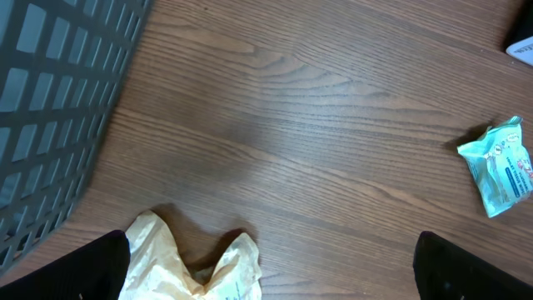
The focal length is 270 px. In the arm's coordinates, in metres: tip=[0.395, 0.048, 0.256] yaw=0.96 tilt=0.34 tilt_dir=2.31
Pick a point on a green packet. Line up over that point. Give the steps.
Green packet: pixel (496, 157)
Spot straight below the gripper: (252, 151)
Offset right in the image ≈ 0.314 m
Offset up in the image ≈ -0.002 m
Image right, in the arm's axes = (cos(yaw), sin(yaw)) = (cos(0.96), sin(0.96)) = (0.574, 0.819)
Image up, in the arm's axes = (-sin(yaw), cos(yaw)) = (-0.819, 0.574)
Move = offset right × image right + offset up × image up = 0.314 × (0.574, 0.819) + (-0.002) × (-0.819, 0.574) = (0.182, 0.256) m
Goal = tip + move = (0.395, 0.048) + (0.182, 0.256) = (0.577, 0.304) m
Length of the move = √(0.182² + 0.256²) = 0.314 m
Lined up already (within 0.02 m)? 0.314 ≥ 0.02, so no
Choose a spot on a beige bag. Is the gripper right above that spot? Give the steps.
Beige bag: pixel (160, 279)
Spot straight below the gripper: (252, 151)
Offset right in the image ≈ -0.107 m
Offset up in the image ≈ -0.142 m
Image right, in the arm's axes = (cos(yaw), sin(yaw)) = (cos(0.96), sin(0.96)) = (0.574, 0.819)
Image up, in the arm's axes = (-sin(yaw), cos(yaw)) = (-0.819, 0.574)
Move = offset right × image right + offset up × image up = -0.107 × (0.574, 0.819) + (-0.142) × (-0.819, 0.574) = (0.055, -0.169) m
Goal = tip + move = (0.395, 0.048) + (0.055, -0.169) = (0.450, -0.121) m
Length of the move = √(0.055² + (-0.169)²) = 0.178 m
Lined up (within 0.02 m)? 0.178 ≥ 0.02, so no
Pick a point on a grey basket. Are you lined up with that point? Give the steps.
Grey basket: pixel (69, 38)
Spot straight below the gripper: (252, 151)
Offset right in the image ≈ -0.128 m
Offset up in the image ≈ 0.098 m
Image right, in the arm's axes = (cos(yaw), sin(yaw)) = (cos(0.96), sin(0.96)) = (0.574, 0.819)
Image up, in the arm's axes = (-sin(yaw), cos(yaw)) = (-0.819, 0.574)
Move = offset right × image right + offset up × image up = -0.128 × (0.574, 0.819) + 0.098 × (-0.819, 0.574) = (-0.154, -0.049) m
Goal = tip + move = (0.395, 0.048) + (-0.154, -0.049) = (0.241, -0.001) m
Length of the move = √((-0.154)² + (-0.049)²) = 0.162 m
Lined up (within 0.02 m)? 0.162 ≥ 0.02, so no
